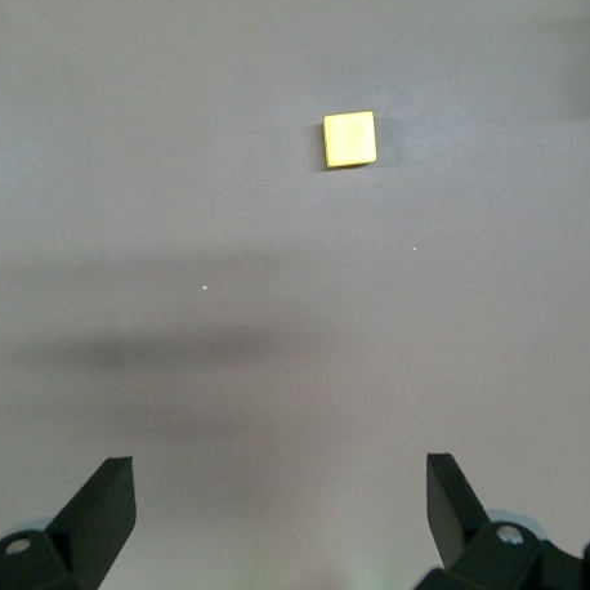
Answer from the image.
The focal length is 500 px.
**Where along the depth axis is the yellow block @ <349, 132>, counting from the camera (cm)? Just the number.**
50.0

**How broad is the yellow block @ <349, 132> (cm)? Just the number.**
5.2

